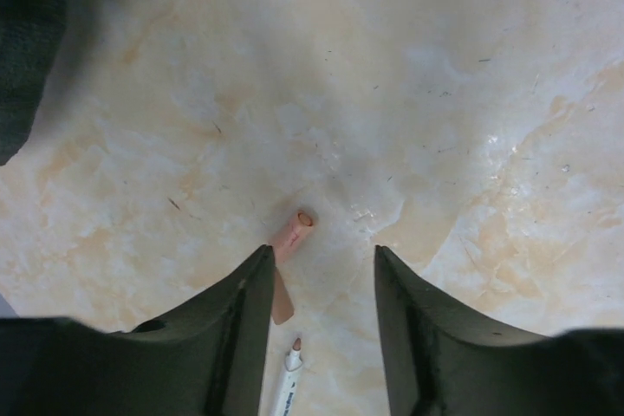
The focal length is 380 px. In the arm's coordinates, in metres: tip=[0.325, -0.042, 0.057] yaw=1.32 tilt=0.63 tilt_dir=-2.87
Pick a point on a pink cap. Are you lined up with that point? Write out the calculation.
Pink cap: at (296, 230)
Where the gripper would land if lowered straight down: (352, 222)
Offset right in the picture ≈ -0.026 m
Offset up in the picture ≈ -0.004 m
Picture right, in the arm's axes = (cos(yaw), sin(yaw)) = (cos(1.32), sin(1.32)) = (0.248, 0.969)
Picture up, in the arm's axes = (-sin(yaw), cos(yaw)) = (-0.969, 0.248)
Move = offset right × picture right + offset up × picture up = -0.026 × (0.248, 0.969) + (-0.004) × (-0.969, 0.248) = (-0.003, -0.026) m
Target = tip + move = (0.325, -0.042) + (-0.003, -0.026) = (0.322, -0.068) m
Distance to move = √((-0.003)² + (-0.026)²) = 0.026 m
Lined up (within 0.02 m)? 0.026 ≥ 0.02, so no
